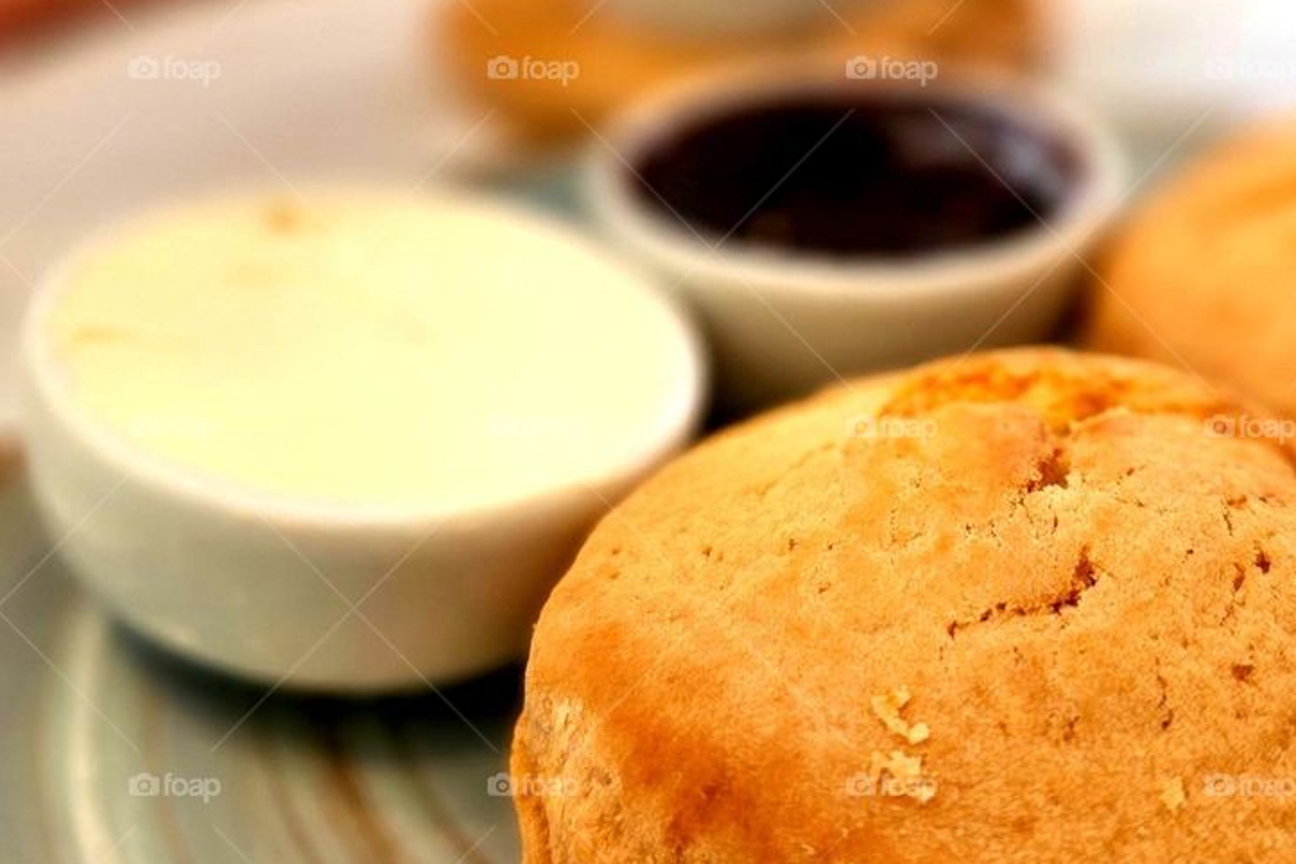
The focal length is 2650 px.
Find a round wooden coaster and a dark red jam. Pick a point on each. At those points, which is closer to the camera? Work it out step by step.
Round wooden coaster: pixel (621, 60), depth ~ 38.2 cm
Dark red jam: pixel (859, 172), depth ~ 32.3 cm
Compare the depths: 32.3 < 38.2
Answer: dark red jam
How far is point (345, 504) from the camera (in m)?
0.259
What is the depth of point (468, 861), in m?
0.249
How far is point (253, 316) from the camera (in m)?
0.285
